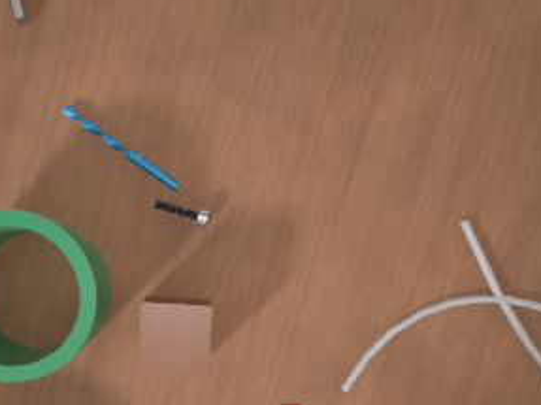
distance camera the bolt seen at (x=183, y=211)
[millimeters] Just the number. 266
What distance is the spot at pixel (x=166, y=55) from the camera at, in millimeters? Just the number. 286
how far away is the spot at pixel (x=526, y=136) from the camera in this shot
[millimeters] Just the number. 326
If you stretched a string from the spot at pixel (x=526, y=136) straight to the block seen at (x=174, y=336), how long would it be, in millimeters? Just the number. 257
Let me know the depth of the block seen at (x=174, y=336). [millimeters] Just the number. 224
Who is nearer to the camera, the spot at pixel (x=438, y=95) or the spot at pixel (x=81, y=211)? spot at pixel (x=81, y=211)
I want to know how far the spot at pixel (x=411, y=368) is from the camera. [millimeters] Just the number. 291
Distance of the spot at pixel (x=536, y=204) from camera < 500 millimeters? Reply YES or NO. YES
